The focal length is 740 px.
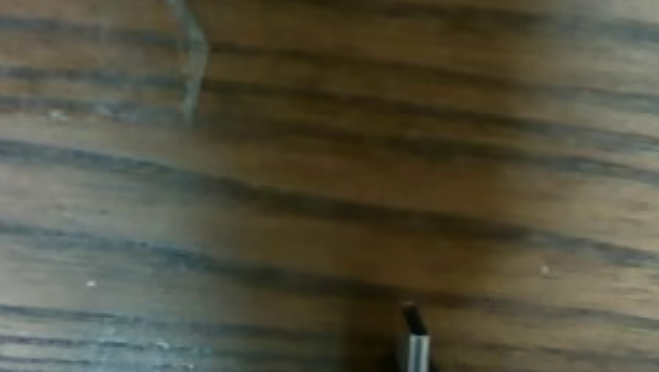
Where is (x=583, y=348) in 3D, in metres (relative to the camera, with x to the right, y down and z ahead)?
(0.032, 0.020, 0.088)

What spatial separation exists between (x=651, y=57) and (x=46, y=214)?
0.228ft

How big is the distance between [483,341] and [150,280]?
40mm

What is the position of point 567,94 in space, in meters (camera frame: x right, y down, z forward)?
(0.026, -0.010, 0.079)

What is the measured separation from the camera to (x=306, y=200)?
0.09m

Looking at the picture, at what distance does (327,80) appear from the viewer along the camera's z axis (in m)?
0.08

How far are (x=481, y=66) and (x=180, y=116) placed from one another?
0.108ft

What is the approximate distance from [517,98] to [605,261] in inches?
0.90

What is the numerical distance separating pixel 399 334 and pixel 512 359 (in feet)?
0.05

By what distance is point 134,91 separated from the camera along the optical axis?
0.08m

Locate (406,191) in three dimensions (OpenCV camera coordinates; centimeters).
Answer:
(0.9, 0.1, 8.3)

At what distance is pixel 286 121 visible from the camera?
8.2cm

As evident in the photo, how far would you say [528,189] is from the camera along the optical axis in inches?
3.25

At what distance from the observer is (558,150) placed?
81 millimetres

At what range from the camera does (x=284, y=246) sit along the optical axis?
0.09m

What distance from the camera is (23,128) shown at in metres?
0.08

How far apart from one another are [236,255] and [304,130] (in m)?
0.02

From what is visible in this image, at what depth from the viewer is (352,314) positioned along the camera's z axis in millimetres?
88
